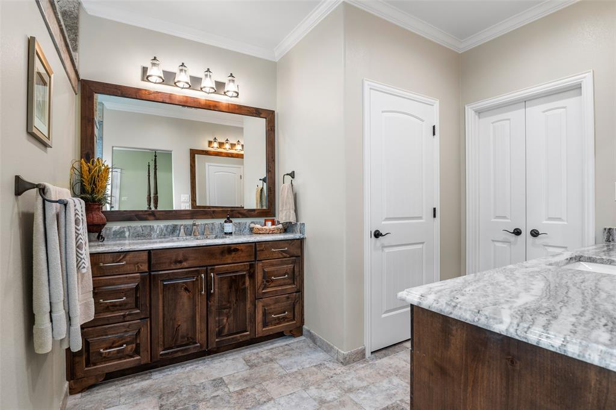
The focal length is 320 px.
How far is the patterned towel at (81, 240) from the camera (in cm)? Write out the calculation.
Edge pixels: (78, 198), (84, 273)
Real size: about 34.5 cm
Size in the image = sqrt((84 - 78)^2 + (273 - 198)^2) = 75 px
Depth = focal length * real size / size in the image = 320 * 34.5 / 75 = 147.2 cm
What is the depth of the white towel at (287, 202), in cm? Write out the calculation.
Edge pixels: (284, 183), (287, 222)
Real size: about 36.2 cm
Size in the image = sqrt((287 - 284)^2 + (222 - 183)^2) = 39 px
Depth = focal length * real size / size in the image = 320 * 36.2 / 39 = 297.0 cm
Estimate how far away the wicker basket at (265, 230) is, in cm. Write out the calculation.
Edge pixels: (251, 230), (283, 230)
Real size: about 30.3 cm
Size in the image = 283 - 251 = 32 px
Depth = focal length * real size / size in the image = 320 * 30.3 / 32 = 303.0 cm
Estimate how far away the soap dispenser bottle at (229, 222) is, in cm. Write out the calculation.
Edge pixels: (228, 213), (228, 234)
Real size: about 19.7 cm
Size in the image = 234 - 213 = 21 px
Depth = focal length * real size / size in the image = 320 * 19.7 / 21 = 300.2 cm
